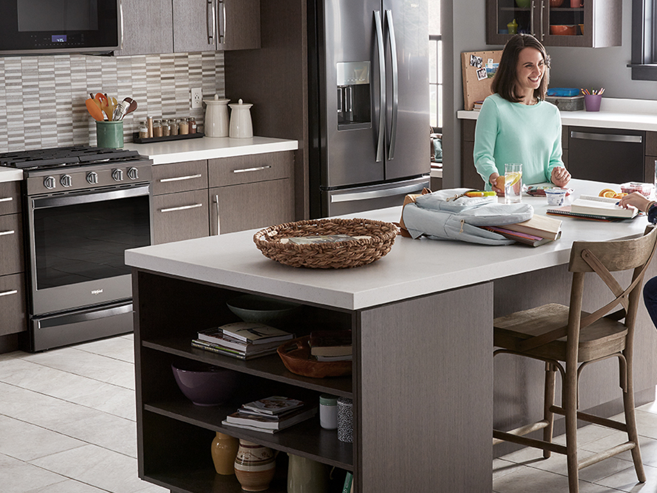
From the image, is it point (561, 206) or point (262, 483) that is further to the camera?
point (561, 206)

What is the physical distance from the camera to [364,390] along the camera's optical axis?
8.53ft

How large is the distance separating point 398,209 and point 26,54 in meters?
2.22

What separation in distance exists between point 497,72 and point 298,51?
1.82m

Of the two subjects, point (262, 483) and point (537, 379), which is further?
point (537, 379)

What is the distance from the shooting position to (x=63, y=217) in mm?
5048

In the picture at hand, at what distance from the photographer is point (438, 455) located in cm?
283

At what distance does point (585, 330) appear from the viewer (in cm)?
329

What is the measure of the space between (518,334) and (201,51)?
3243mm

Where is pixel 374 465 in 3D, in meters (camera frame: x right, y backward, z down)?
(0.11, -2.66, 0.54)

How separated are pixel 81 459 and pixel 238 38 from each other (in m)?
3.04

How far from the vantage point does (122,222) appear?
5314 mm

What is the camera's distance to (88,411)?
13.8 ft

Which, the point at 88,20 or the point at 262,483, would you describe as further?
the point at 88,20

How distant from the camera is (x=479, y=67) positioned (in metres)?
7.03

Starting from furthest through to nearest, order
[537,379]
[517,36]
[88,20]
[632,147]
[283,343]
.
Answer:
[632,147]
[88,20]
[517,36]
[537,379]
[283,343]

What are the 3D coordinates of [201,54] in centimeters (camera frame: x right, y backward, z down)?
(-74, -638, -112)

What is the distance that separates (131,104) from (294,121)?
894 millimetres

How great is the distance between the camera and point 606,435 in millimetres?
3785

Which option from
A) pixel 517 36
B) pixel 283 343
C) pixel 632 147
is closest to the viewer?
pixel 283 343

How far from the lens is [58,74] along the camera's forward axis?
18.8 feet

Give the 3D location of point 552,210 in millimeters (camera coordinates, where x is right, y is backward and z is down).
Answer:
(768, -3686, -122)

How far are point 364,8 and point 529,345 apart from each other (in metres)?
3.28
